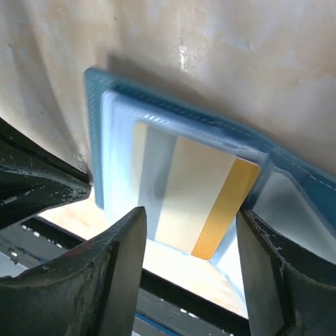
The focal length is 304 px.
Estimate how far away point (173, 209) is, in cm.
15.1
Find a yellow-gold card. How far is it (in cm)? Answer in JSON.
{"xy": [219, 207], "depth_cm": 13.9}
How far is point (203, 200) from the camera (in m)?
0.140
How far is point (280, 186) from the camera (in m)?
0.124
